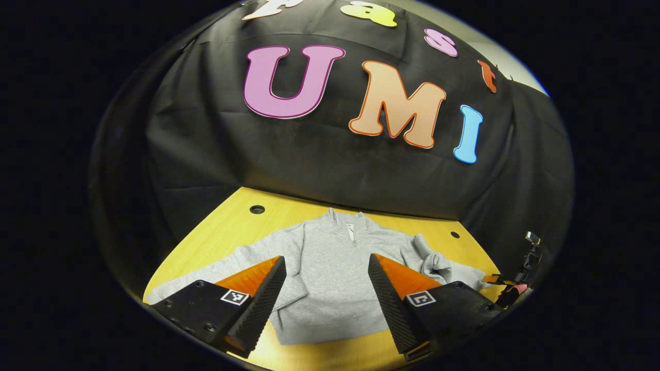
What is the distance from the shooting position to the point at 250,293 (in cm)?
7.4

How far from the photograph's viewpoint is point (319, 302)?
9.98 inches

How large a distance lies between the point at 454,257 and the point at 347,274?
40.4cm

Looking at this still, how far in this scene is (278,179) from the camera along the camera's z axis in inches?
23.92

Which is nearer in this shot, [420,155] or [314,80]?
[314,80]

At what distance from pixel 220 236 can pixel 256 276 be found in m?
0.369

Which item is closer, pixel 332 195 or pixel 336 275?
pixel 336 275

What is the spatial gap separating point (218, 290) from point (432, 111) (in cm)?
64.7

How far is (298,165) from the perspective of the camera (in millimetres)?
573

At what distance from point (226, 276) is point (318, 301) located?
205 mm

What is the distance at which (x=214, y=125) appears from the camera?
0.452 metres

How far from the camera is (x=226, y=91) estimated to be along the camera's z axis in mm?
394

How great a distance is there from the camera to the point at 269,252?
359 millimetres

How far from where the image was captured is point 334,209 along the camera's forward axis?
62.4 centimetres

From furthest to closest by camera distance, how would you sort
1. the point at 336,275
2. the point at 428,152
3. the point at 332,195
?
the point at 332,195 → the point at 428,152 → the point at 336,275

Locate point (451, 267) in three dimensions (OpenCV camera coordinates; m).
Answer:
(0.333, 0.244, 0.310)

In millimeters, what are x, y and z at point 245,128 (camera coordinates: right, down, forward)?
(-295, -243, 487)

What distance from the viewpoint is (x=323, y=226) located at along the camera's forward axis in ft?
1.575

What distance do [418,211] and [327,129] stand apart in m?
0.515

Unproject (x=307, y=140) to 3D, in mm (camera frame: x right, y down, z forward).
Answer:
(-75, -184, 523)

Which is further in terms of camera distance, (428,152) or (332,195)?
(332,195)

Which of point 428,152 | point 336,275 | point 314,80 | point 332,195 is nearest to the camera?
point 336,275

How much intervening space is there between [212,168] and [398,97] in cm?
73.5
